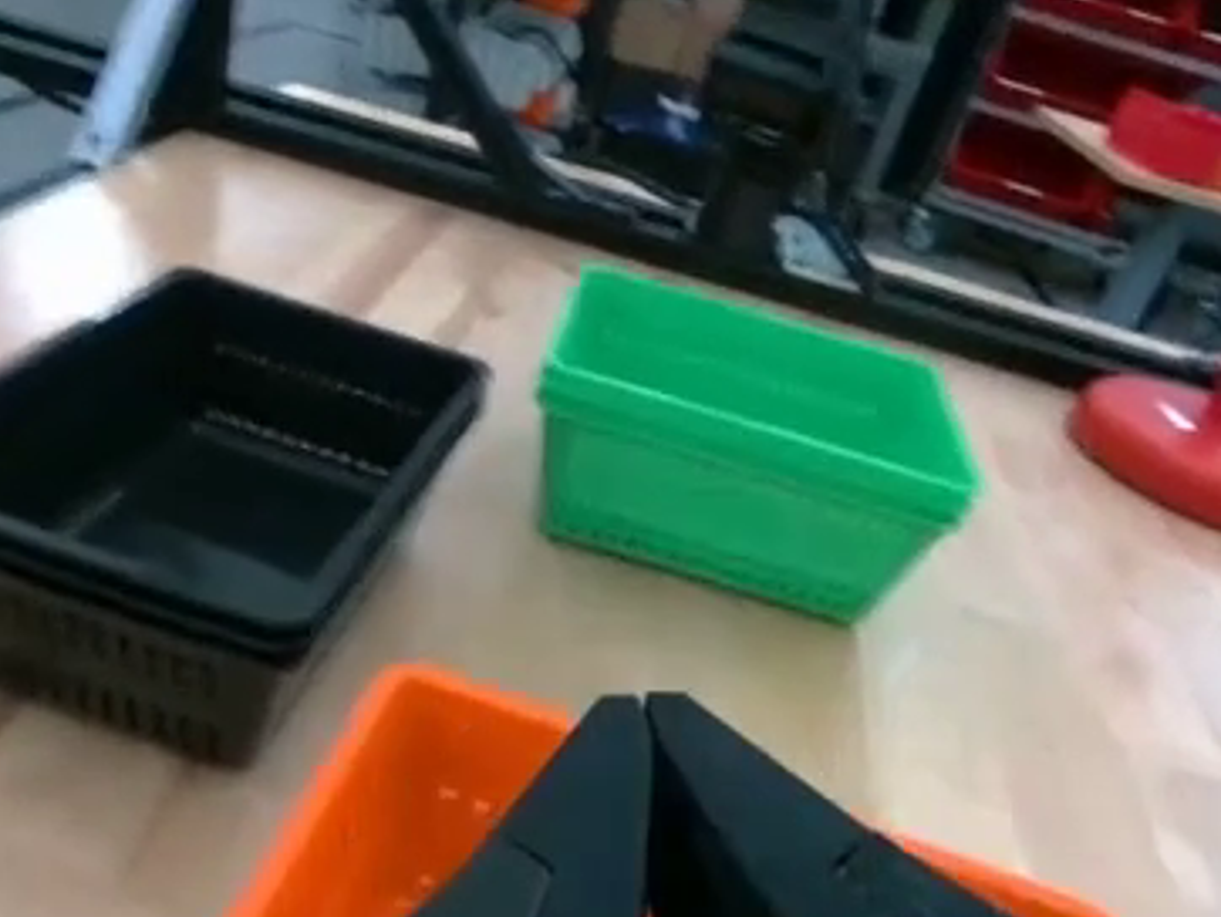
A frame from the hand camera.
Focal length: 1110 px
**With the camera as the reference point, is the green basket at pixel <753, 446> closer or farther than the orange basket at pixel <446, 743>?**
Farther.

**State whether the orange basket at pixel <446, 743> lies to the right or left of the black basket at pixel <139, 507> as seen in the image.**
Right.

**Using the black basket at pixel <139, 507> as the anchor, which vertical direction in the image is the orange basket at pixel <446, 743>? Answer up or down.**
Down.

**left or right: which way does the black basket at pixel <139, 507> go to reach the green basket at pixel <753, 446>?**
Right.

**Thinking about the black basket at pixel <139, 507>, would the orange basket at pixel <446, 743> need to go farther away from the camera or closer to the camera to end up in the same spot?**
Farther.

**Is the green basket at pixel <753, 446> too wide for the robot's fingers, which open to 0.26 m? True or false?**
False.

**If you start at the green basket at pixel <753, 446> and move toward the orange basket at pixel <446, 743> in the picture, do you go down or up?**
Down.

